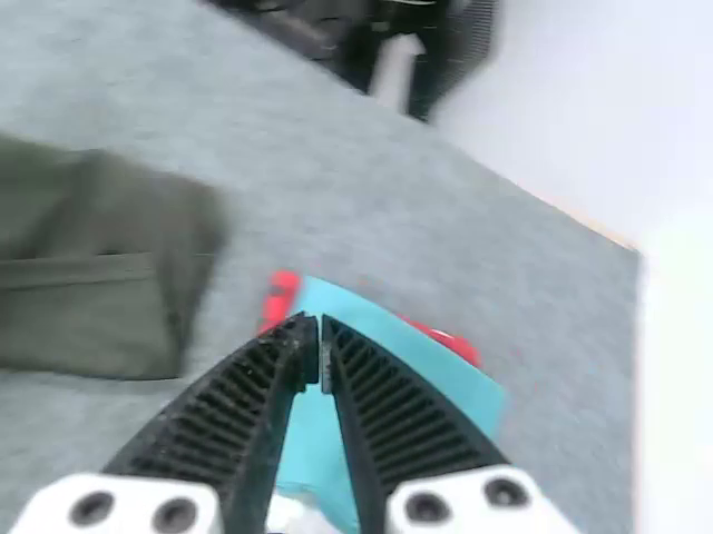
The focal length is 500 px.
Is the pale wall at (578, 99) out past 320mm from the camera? yep
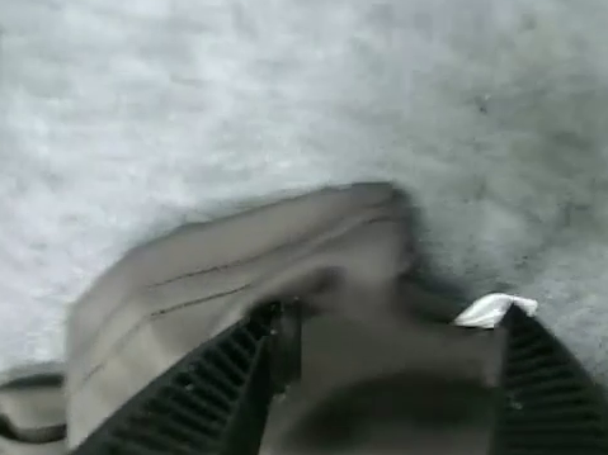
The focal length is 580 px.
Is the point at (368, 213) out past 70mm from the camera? yep
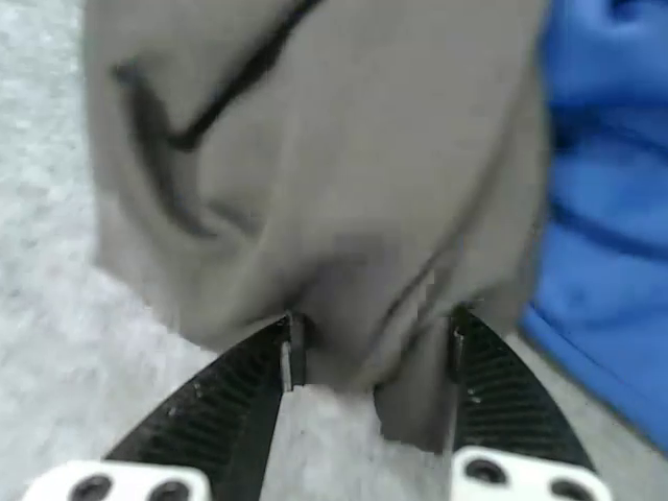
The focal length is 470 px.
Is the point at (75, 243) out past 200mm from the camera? nope
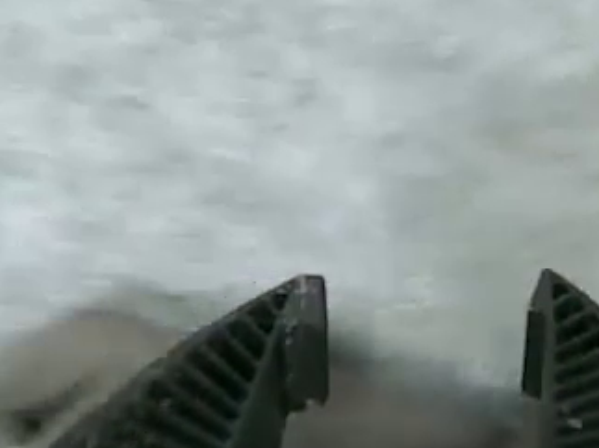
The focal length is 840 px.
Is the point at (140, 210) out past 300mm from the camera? nope
